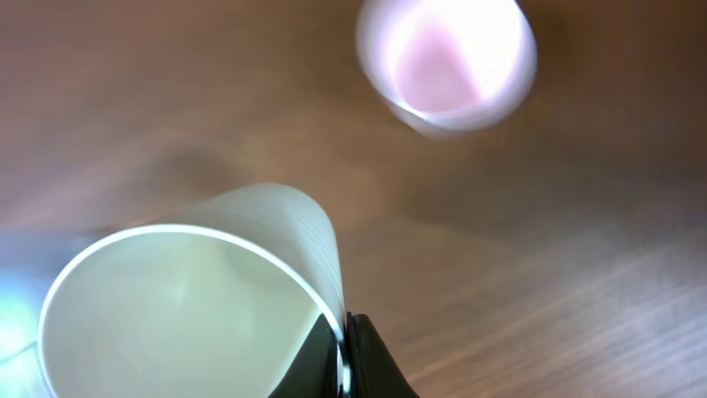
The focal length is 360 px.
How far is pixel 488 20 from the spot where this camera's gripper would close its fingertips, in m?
0.181

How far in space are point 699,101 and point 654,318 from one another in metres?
0.150

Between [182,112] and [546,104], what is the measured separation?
27.6 cm

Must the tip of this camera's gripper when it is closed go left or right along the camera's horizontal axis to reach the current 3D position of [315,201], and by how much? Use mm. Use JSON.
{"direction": "left", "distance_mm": 26}

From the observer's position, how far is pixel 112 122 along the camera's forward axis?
0.295 m

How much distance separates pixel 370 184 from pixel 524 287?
0.131 metres

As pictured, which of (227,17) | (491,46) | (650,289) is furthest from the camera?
(227,17)

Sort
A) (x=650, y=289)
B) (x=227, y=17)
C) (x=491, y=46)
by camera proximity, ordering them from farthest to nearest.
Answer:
(x=227, y=17)
(x=650, y=289)
(x=491, y=46)

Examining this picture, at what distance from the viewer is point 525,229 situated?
0.252 metres

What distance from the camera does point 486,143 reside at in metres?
0.257

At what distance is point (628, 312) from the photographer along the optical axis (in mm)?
242

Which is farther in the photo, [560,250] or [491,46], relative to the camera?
[560,250]

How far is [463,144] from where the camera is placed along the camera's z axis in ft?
0.850

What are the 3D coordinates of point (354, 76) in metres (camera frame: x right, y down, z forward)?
(0.003, -0.091, 0.271)

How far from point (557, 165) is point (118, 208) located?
34.0cm

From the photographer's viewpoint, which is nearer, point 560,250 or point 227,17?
point 560,250

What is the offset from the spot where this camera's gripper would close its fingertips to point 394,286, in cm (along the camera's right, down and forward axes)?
(3.3, 3.1, 16.8)

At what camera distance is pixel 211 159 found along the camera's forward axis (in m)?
0.284

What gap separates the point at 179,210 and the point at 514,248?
256mm

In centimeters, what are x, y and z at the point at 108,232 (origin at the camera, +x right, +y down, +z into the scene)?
(-19.9, 2.9, 29.3)

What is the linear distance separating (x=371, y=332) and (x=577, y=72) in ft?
0.852

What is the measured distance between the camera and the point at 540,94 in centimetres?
25.3

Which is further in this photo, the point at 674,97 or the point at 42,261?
the point at 42,261

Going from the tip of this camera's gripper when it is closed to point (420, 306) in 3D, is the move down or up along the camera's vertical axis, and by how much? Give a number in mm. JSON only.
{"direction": "down", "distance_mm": 44}

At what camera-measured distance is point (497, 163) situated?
25.6 centimetres

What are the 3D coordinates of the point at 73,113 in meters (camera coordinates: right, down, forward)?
(-0.234, -0.071, 0.300)

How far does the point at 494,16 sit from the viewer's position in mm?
189
